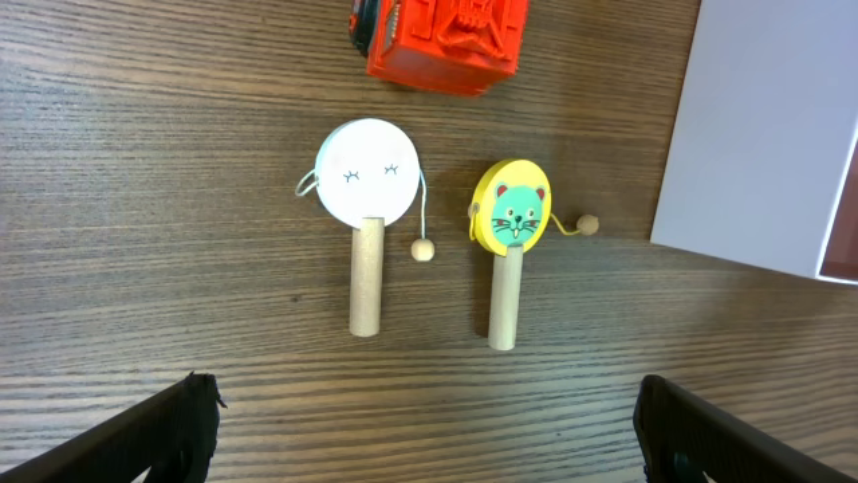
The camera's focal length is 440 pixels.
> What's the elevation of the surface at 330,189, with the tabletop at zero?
~1.8 centimetres.
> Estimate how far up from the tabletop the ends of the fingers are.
~13.1 centimetres.
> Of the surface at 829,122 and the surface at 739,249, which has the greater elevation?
The surface at 829,122.
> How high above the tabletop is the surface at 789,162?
~6.7 centimetres.
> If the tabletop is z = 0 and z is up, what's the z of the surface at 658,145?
~0.0 centimetres.
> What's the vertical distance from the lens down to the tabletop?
~21.5 centimetres.
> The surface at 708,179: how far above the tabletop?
~3.1 centimetres.
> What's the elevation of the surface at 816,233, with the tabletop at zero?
~8.8 centimetres.
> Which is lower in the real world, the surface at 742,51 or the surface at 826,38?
The surface at 742,51.
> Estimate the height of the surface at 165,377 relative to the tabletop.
~0.0 centimetres.
